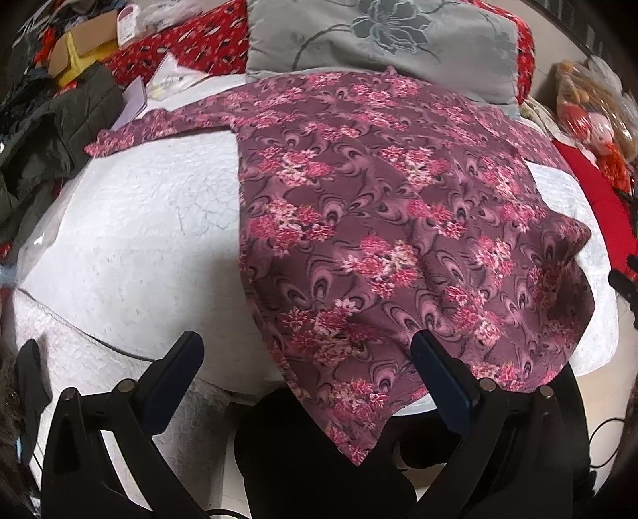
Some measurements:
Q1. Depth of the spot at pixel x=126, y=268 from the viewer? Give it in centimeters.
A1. Around 21.7 centimeters.

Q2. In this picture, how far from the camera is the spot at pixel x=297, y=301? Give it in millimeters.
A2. It's 185 millimeters away.

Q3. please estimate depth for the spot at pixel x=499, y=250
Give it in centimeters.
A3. Looks like 19.0 centimeters.

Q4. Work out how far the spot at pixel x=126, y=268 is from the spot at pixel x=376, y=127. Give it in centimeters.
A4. Roughly 33.1 centimeters in a straight line.

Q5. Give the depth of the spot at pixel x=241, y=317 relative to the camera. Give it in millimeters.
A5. The camera is 198 millimeters from the spot at pixel x=241, y=317.

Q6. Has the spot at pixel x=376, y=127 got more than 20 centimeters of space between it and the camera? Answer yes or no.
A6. Yes

